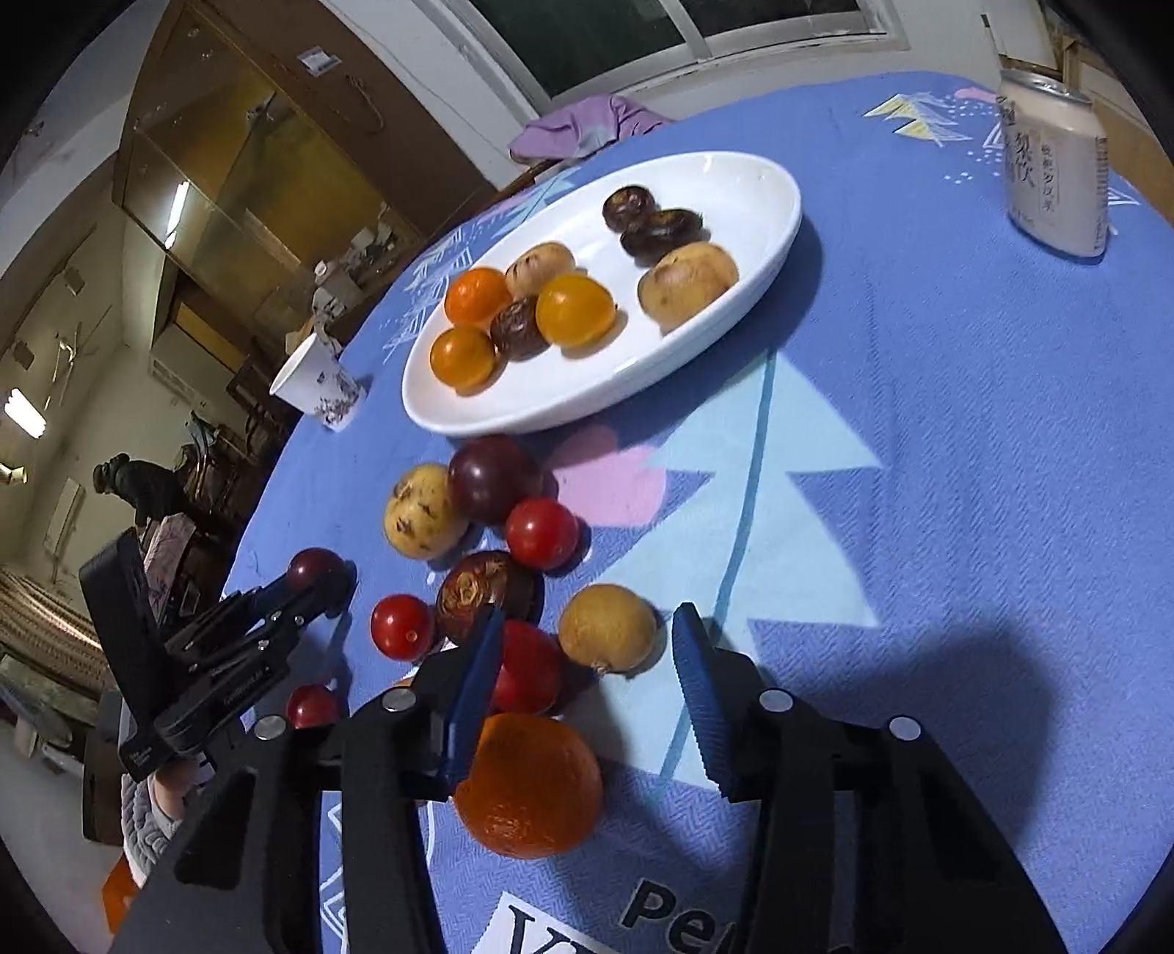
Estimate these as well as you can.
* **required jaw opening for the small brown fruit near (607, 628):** 2.8 cm
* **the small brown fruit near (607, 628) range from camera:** 12.3 cm
